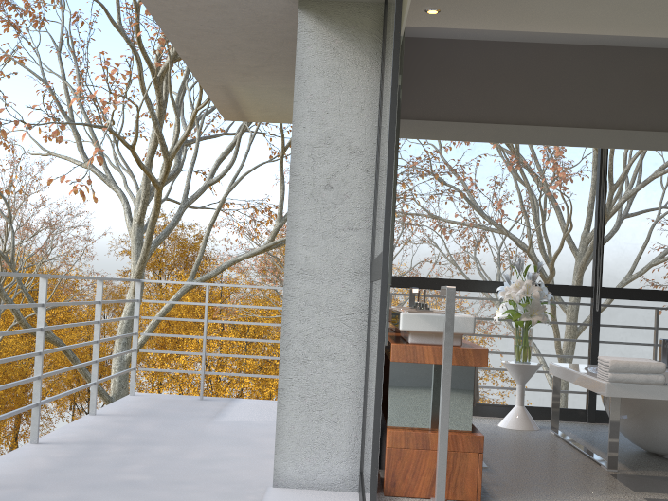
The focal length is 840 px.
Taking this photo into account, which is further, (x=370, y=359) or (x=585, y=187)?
(x=585, y=187)

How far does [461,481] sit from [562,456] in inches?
60.4

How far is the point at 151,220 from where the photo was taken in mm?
16859

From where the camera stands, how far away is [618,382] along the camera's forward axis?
478cm

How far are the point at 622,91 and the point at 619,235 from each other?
75.0 inches

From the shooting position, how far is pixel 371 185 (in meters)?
3.98

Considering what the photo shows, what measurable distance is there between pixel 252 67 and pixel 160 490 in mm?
2739

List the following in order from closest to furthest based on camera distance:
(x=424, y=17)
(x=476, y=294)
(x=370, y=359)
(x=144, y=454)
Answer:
(x=370, y=359) → (x=144, y=454) → (x=424, y=17) → (x=476, y=294)

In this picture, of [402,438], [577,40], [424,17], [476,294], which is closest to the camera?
[402,438]

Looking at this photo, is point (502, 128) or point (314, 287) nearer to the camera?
point (314, 287)

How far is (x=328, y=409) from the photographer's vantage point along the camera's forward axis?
3.93m

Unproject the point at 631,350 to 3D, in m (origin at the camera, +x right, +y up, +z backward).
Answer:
(2.83, -0.96, -8.01)

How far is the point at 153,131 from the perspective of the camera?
60.4 feet

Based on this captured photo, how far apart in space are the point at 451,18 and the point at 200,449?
3.21 metres

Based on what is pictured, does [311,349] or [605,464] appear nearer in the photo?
[311,349]

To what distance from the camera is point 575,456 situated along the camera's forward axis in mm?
5139

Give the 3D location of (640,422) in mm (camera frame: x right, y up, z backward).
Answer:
(1879, -1056, -5145)

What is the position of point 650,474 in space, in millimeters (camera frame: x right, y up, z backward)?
(1788, -1264, -4742)

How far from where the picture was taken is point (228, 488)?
12.6ft

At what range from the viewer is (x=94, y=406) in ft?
18.7

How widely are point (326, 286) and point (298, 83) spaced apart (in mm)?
969

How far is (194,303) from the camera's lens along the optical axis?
6.78 metres

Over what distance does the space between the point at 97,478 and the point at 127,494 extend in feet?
1.09
